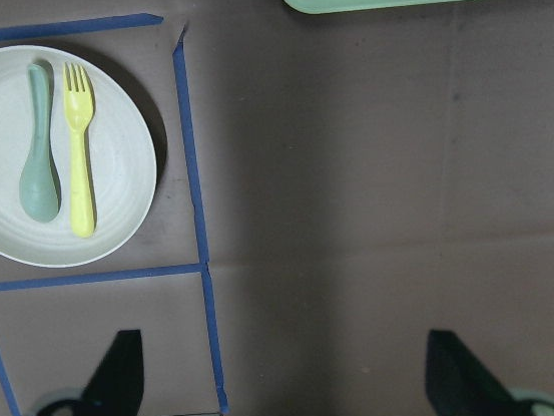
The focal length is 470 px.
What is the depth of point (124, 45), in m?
0.408
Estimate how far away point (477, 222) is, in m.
0.473
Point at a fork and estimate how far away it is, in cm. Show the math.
Pixel: (78, 97)
Opposite edges: (76, 65), (86, 237)
Span in the image = sqrt((86 - 76)^2 + (237 - 65)^2) = 172 px
Actual span ≈ 16.1 cm
Distance = focal length * actual span / span in the image = 470 * 16.1 / 172 = 44.0 cm
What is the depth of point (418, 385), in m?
0.545
